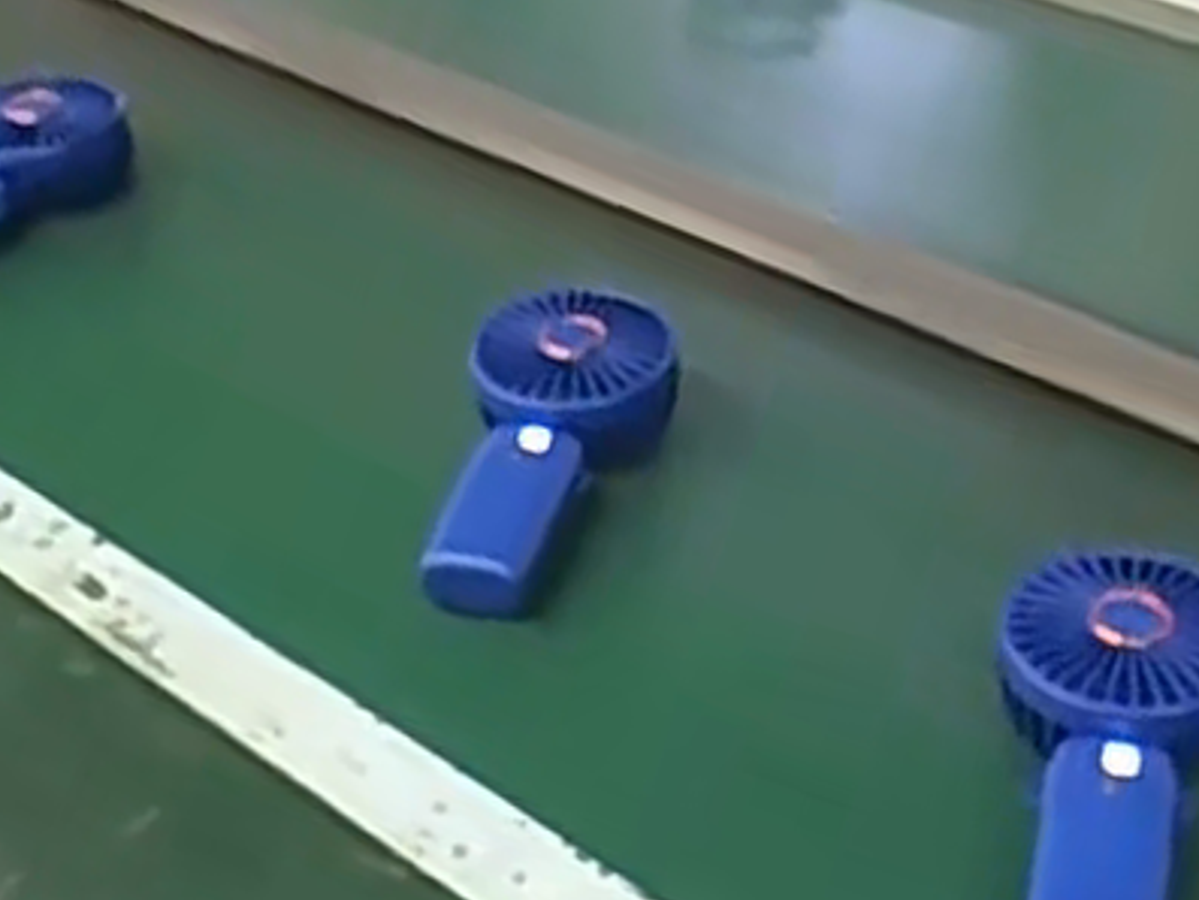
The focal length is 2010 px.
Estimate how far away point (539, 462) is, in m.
0.798
